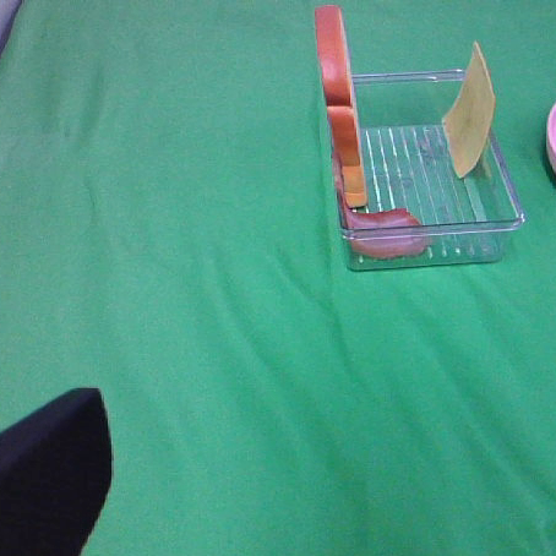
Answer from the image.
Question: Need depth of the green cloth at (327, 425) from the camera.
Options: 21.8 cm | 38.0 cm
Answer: 38.0 cm

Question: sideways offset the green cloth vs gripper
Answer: 1.2 cm to the left

